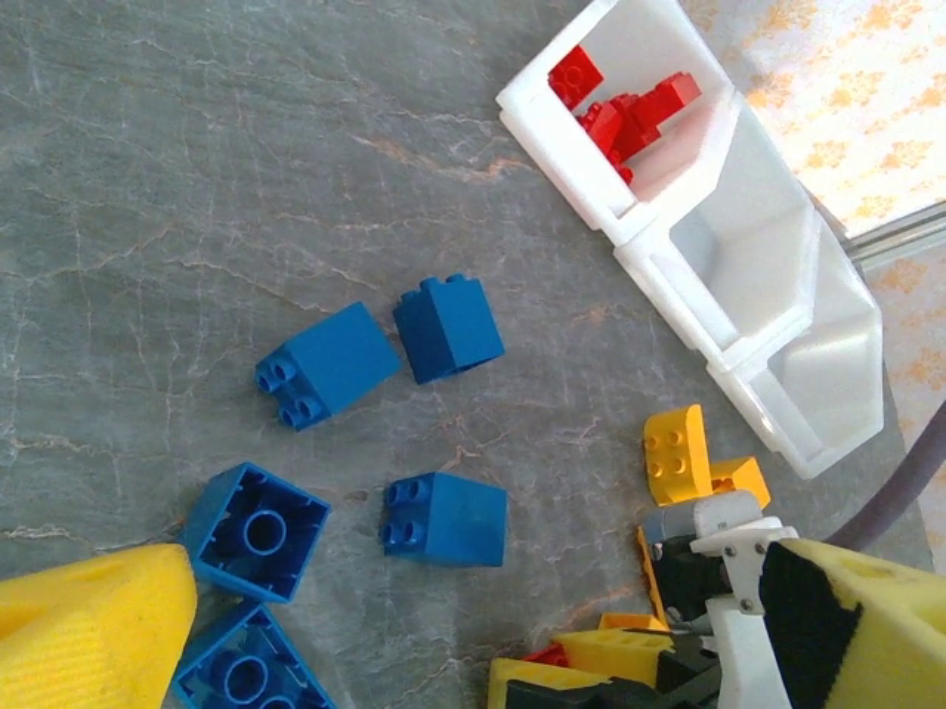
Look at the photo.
Question: Relative to the camera, is the blue brick at (x=445, y=321) closer or farther than the white three-compartment tray at (x=717, y=232)?
Answer: closer

Question: To get the blue brick at (x=445, y=321) over to the white three-compartment tray at (x=717, y=232), would it have to go right or left in the image?
Answer: right

Question: Is a gripper opening of 57 millimetres wide enough to fit around the blue brick at (x=445, y=321)? Yes or no?
Answer: yes

